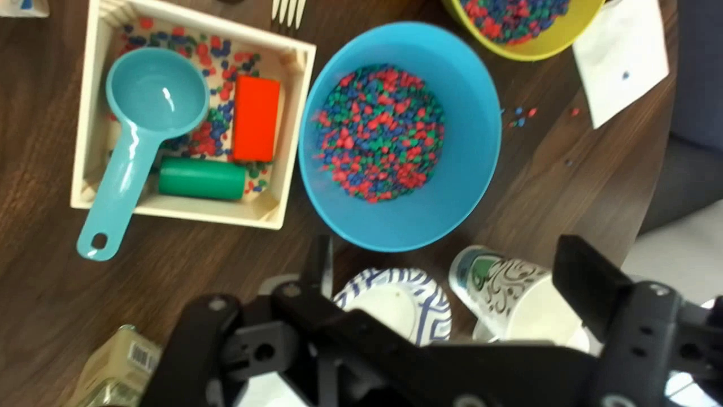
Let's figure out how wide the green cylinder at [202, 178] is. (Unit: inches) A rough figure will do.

1 inch

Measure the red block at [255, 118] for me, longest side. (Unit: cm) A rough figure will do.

6 centimetres

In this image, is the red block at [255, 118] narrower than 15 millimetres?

no

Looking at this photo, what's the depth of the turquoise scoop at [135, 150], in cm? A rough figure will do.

27 centimetres

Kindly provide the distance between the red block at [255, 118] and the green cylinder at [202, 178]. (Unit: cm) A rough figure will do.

6 centimetres

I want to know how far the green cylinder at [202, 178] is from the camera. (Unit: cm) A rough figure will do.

31 centimetres

